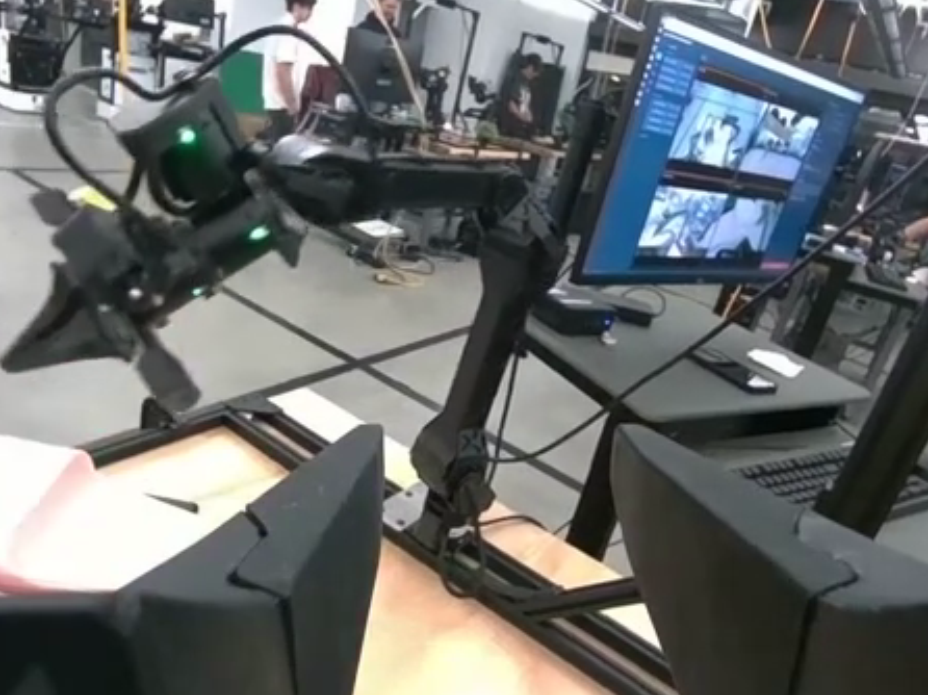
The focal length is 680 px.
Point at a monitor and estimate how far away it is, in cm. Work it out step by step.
Position in the image: (733, 127)
Opposite edges: (682, 281), (759, 51)
Span in pixels = sqrt((759 - 682)^2 + (281 - 51)^2) = 243 px
True span: about 39.0 cm
Distance from the camera = focal length * true span / span in pixels = 680 * 39.0 / 243 = 109.1 cm
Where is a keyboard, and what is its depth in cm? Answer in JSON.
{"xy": [797, 475], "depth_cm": 96.9}
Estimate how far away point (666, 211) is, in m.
1.104
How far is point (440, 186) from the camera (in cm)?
57.2
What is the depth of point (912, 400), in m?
0.469
